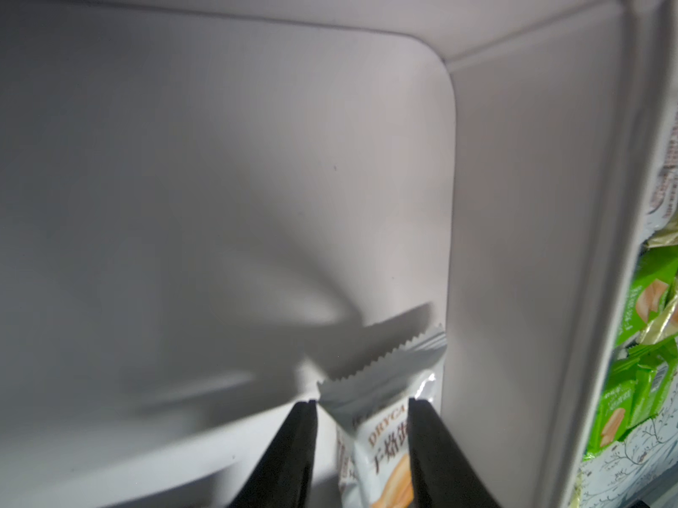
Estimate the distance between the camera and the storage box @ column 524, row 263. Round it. About 8 cm.
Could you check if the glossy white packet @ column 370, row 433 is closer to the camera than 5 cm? Nope.
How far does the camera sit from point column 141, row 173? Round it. About 7 cm.
